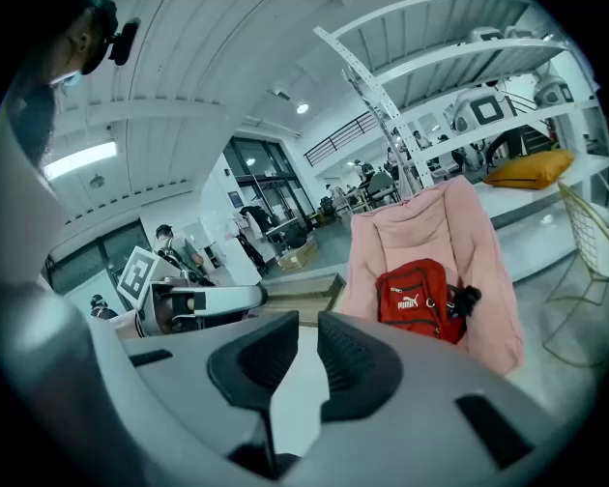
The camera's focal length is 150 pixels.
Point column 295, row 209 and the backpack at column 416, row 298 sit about 206.4 in from each other.
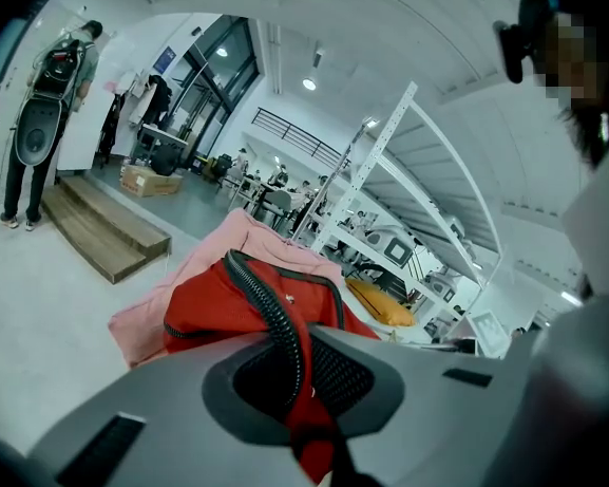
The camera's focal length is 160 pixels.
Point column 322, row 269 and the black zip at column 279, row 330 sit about 27.1 in from each other.
